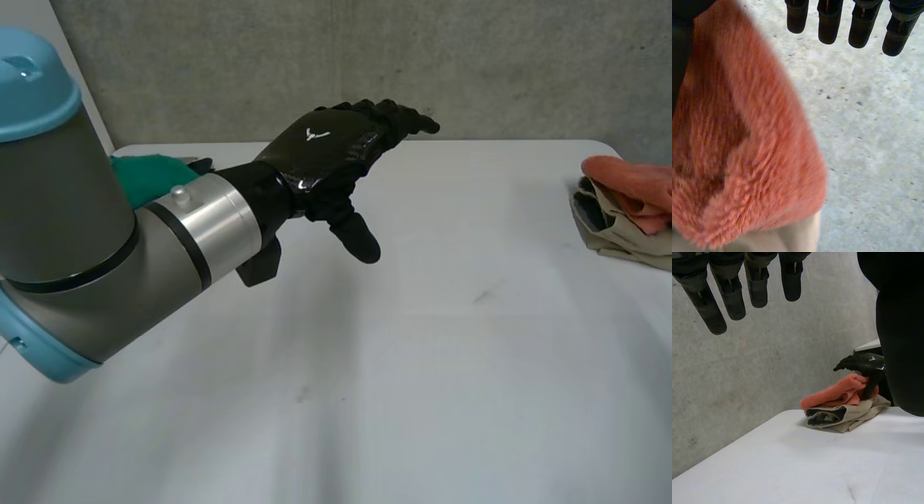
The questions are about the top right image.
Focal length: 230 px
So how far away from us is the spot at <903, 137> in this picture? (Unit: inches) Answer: about 21.3 in
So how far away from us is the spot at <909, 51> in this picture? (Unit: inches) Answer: about 21.1 in
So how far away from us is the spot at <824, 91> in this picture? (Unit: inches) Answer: about 21.1 in
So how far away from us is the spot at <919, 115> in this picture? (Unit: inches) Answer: about 21.3 in
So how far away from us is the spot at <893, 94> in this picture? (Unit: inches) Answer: about 21.2 in
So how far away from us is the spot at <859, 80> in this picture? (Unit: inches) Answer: about 21.1 in
